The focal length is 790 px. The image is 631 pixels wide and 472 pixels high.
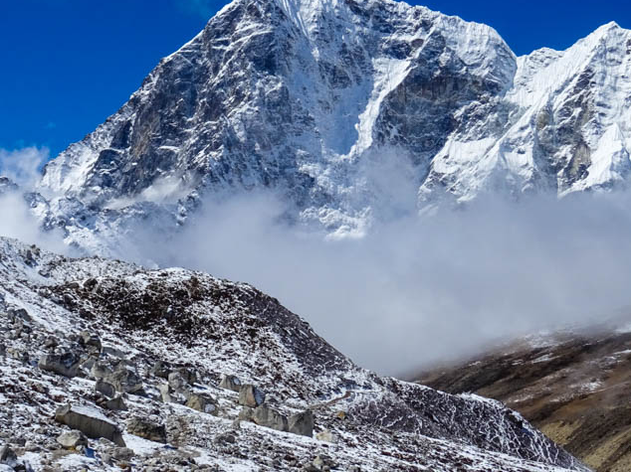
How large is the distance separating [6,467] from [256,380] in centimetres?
3369

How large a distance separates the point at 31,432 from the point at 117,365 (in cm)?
1799

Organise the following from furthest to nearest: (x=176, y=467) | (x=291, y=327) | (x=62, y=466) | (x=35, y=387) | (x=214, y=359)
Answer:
(x=291, y=327) > (x=214, y=359) > (x=35, y=387) > (x=176, y=467) > (x=62, y=466)

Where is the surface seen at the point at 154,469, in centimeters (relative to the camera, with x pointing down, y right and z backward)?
(594, -408, -1993)

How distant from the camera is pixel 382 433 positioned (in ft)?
149

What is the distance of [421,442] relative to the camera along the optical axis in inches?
1792

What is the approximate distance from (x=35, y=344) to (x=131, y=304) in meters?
22.5

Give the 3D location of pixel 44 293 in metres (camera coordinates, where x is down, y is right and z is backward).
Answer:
(4.16, -19.48, -55.81)

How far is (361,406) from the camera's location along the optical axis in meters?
51.6

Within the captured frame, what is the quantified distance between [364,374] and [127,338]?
58.5 ft

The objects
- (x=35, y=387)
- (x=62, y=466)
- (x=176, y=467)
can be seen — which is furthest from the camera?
(x=35, y=387)

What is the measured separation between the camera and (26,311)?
4522cm

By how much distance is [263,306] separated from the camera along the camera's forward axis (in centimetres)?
6311

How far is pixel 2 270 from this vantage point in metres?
57.7

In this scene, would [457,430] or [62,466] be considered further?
[457,430]

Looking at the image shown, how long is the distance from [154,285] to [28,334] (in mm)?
24069

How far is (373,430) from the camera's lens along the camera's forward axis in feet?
150

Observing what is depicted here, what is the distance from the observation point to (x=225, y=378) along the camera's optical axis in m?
45.7

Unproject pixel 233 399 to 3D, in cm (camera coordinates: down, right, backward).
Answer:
(868, -435, -4165)

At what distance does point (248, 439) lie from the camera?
1183 inches

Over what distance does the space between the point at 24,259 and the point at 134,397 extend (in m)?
45.1

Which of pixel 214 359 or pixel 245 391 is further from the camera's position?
pixel 214 359

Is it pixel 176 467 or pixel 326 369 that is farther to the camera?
pixel 326 369
